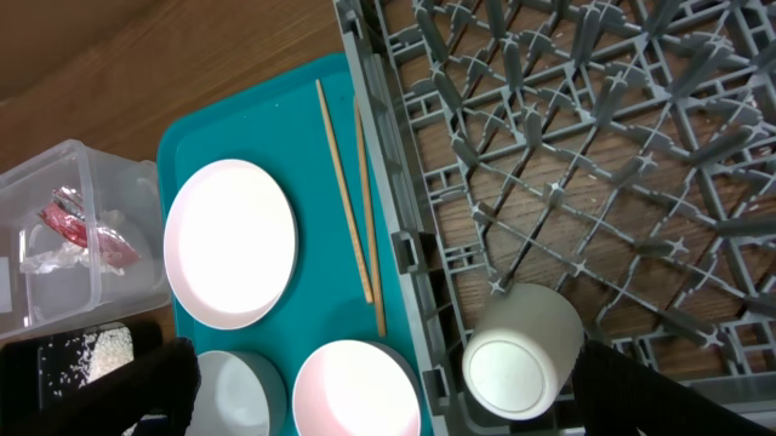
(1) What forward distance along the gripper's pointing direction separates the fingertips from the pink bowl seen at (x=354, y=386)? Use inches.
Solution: 7.7 in.
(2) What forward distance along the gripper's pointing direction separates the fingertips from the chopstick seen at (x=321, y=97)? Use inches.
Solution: 14.2 in.
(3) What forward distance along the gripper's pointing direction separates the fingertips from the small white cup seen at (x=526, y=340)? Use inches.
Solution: 4.1 in.
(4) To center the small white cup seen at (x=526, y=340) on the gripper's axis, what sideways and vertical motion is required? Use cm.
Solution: Move 8.1 cm to the right and 8.8 cm down.
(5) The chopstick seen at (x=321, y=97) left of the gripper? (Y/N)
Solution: Y
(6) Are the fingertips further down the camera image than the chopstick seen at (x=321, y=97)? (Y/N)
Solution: Y.
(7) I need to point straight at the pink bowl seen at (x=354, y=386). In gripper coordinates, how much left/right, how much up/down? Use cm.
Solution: The sideways and vertical offset from the gripper's axis to the pink bowl seen at (x=354, y=386) is 2.9 cm to the left and 22.7 cm down.
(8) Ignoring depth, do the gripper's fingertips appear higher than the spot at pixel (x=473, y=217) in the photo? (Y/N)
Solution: N.
